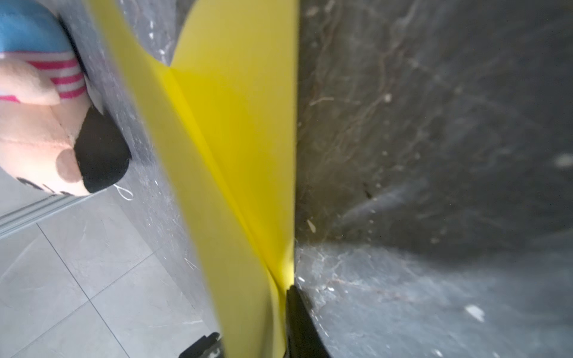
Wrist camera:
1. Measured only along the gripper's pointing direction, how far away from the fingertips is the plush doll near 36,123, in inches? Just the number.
5
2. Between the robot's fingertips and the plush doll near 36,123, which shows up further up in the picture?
the plush doll near 36,123
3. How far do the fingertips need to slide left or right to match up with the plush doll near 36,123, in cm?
20 to the left
